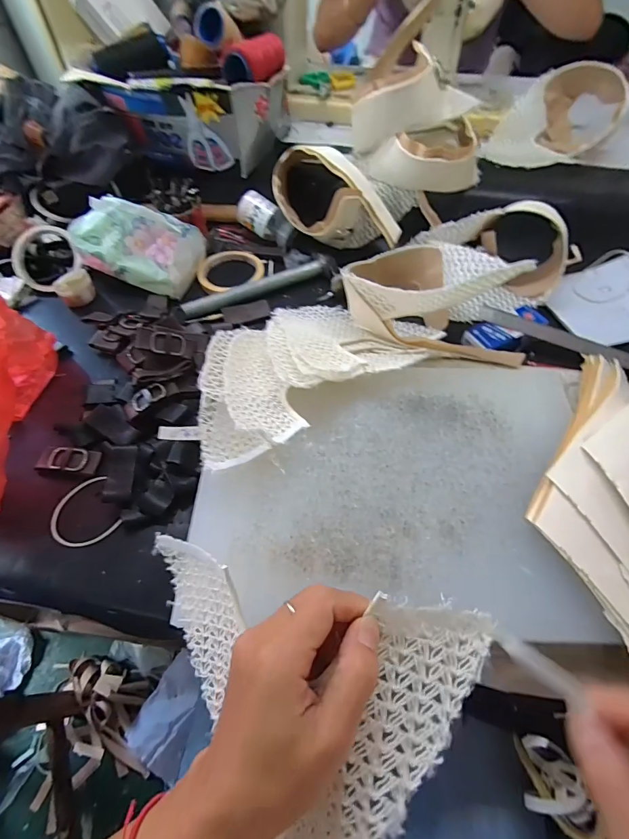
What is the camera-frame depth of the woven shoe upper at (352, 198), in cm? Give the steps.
Opposite edges: (273, 168), (401, 234)
True size across the view ≈ 20.5 cm
Size in pixels = sqrt((401 - 273)^2 + (234 - 168)^2) = 144 px
Focal length ≈ 410 px
Distance = focal length * true size / size in pixels = 410 * 20.5 / 144 = 58.4 cm
